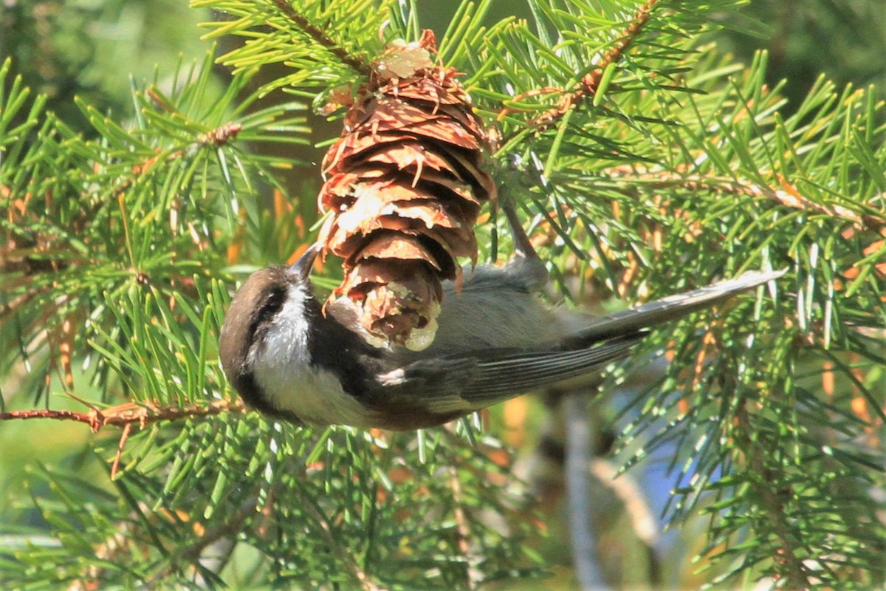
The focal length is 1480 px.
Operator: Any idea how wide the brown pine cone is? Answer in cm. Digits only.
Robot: 2.9
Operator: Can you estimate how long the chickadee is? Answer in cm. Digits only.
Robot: 12.6
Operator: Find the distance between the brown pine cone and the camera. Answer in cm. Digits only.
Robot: 25.7
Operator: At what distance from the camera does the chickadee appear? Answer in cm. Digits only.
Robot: 33.3
